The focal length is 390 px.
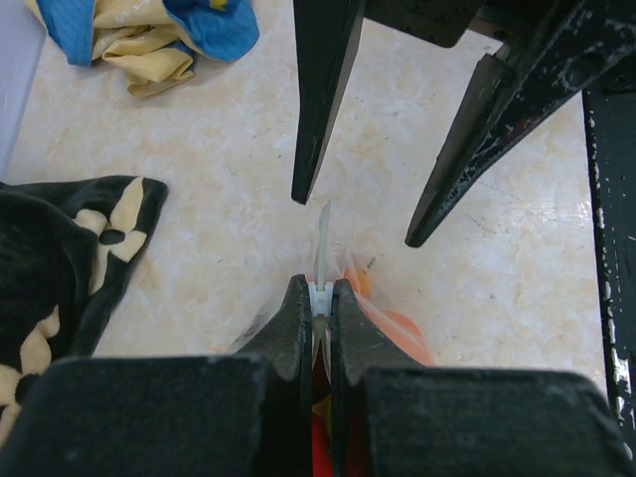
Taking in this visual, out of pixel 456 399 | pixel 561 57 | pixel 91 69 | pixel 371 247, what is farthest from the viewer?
pixel 91 69

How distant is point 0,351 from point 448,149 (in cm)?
40.2

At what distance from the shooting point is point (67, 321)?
401 mm

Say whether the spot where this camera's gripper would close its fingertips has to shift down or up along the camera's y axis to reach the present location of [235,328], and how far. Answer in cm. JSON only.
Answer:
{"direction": "down", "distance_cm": 7.2}

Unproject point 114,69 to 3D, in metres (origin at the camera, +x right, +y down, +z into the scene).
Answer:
(-0.286, -0.233, 0.527)

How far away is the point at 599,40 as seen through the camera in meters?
0.09

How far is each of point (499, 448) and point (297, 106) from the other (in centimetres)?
44.9

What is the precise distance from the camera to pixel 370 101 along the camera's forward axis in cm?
42.3

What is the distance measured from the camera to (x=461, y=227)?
1.209ft

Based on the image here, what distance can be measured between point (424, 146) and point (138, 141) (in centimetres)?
34.9

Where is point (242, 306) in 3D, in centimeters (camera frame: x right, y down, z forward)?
(-8.3, 7.0, 40.0)

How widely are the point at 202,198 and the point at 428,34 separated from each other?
34.7 cm

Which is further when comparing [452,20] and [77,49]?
[77,49]

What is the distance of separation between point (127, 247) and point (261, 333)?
1.280 feet

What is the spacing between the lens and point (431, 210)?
137mm

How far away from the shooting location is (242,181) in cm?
43.6

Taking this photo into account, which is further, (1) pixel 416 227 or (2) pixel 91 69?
(2) pixel 91 69

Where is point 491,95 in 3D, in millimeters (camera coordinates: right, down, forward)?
(49, -42, 113)

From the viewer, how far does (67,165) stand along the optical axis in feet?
1.65

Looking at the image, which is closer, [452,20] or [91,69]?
[452,20]

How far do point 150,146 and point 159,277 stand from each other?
168mm

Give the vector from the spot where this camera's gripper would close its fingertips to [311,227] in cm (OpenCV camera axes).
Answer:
(-1.3, -3.2, 25.5)

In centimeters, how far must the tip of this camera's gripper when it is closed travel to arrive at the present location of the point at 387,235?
24.4

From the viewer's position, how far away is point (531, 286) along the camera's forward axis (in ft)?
1.12

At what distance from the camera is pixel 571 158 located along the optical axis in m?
0.36

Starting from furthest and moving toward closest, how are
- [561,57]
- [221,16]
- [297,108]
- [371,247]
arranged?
1. [221,16]
2. [297,108]
3. [371,247]
4. [561,57]

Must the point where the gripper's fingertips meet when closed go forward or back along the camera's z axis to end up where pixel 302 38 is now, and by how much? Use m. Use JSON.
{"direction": "back", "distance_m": 0.042}
